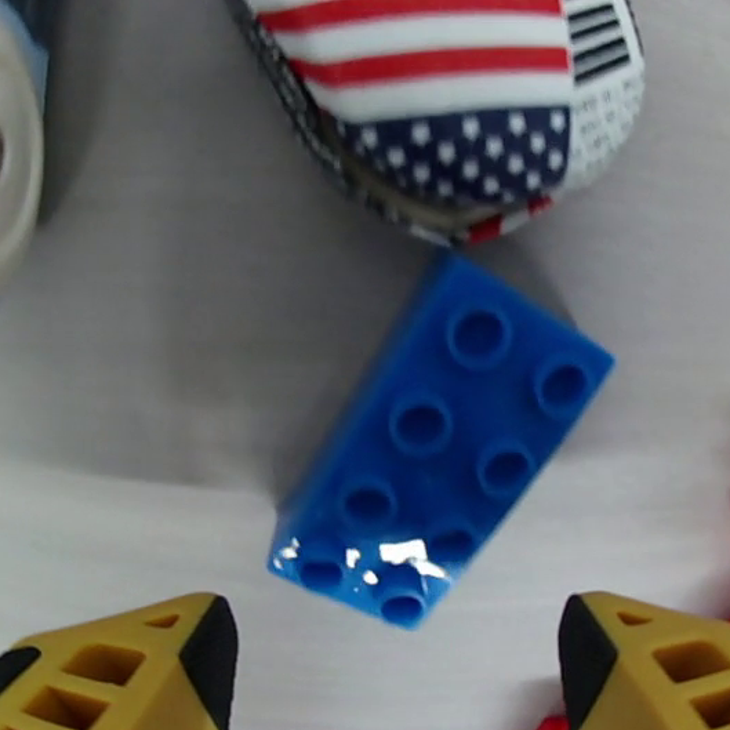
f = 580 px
How far apart are the fingertips and the larger blue lego near column 482, row 380?
[A] 1.9 inches
[B] 4.7 inches
[C] 3.0 inches
=> A
